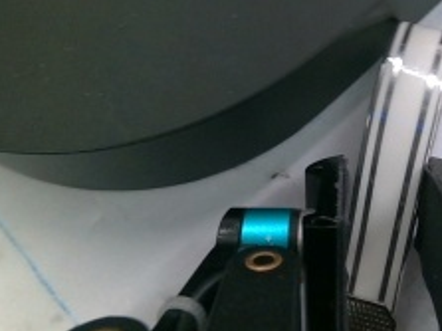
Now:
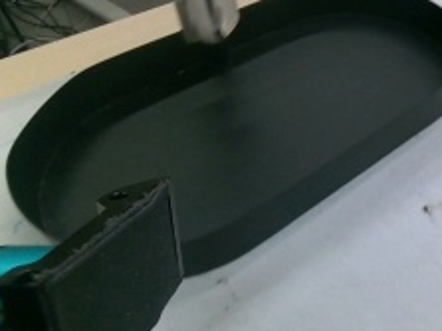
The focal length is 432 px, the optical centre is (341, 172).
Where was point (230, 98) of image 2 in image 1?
out of view
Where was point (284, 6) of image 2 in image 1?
out of view
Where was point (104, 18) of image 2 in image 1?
out of view
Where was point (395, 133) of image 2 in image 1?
out of view
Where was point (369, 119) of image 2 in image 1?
out of view
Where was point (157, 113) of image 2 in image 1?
out of view
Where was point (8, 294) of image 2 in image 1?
on the gripper
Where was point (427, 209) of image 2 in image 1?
out of view
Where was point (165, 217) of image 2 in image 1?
on the gripper
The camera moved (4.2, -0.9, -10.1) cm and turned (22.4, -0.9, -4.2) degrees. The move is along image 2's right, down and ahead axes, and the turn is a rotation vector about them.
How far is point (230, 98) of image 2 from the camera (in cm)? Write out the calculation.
Match in image 1: out of view, so can't triangulate
Depth ≈ 29.4 cm
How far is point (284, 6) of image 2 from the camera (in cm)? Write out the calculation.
Match in image 1: out of view, so can't triangulate
Depth ≈ 33.6 cm
